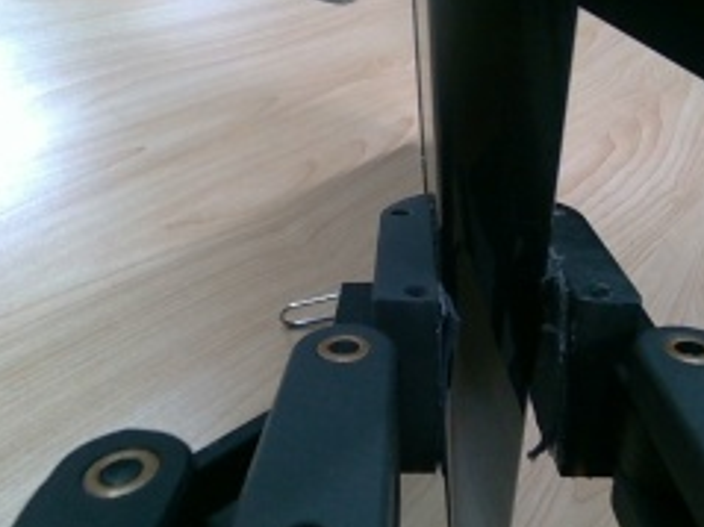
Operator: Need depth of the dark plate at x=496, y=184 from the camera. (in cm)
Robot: approximately 7.5 cm
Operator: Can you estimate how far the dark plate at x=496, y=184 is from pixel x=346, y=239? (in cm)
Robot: approximately 27.2 cm
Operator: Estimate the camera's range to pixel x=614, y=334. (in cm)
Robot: approximately 7.7 cm
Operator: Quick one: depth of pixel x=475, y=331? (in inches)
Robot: approximately 3.5 in
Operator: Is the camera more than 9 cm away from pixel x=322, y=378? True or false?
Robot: false
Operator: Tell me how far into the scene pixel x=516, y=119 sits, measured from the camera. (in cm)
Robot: approximately 7.0 cm
